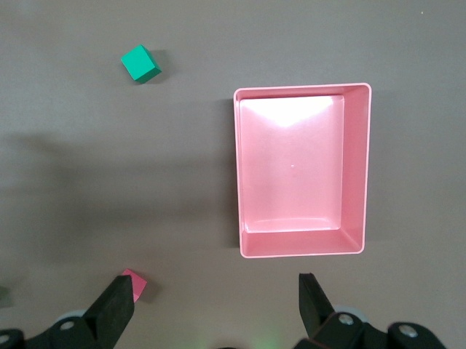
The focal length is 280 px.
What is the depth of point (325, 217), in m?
0.638
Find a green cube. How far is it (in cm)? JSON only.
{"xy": [140, 63], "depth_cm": 52.8}
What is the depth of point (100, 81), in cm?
58.6
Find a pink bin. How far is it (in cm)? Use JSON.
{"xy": [303, 134], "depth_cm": 60.1}
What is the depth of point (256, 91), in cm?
50.6
